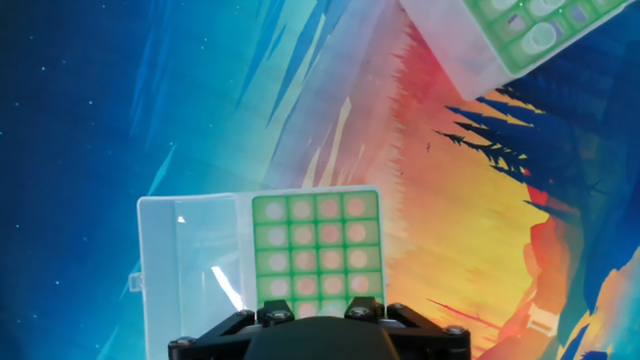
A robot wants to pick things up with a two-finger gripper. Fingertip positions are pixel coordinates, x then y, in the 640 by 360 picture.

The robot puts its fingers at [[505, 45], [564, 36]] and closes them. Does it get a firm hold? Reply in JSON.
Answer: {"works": true}

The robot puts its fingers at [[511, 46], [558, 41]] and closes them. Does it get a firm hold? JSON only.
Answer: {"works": true}

